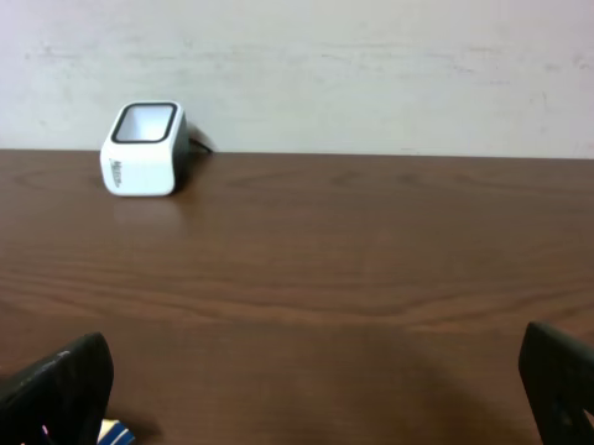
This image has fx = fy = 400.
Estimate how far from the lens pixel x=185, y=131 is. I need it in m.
Roughly 0.544 meters
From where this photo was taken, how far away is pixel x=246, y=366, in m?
Roughly 0.287 meters
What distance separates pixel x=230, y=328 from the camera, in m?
Roughly 0.318 meters
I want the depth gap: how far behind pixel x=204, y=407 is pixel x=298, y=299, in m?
Roughly 0.082 meters
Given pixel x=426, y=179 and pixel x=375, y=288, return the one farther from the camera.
Pixel x=426, y=179
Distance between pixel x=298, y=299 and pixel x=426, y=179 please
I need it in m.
Roughly 0.276 meters
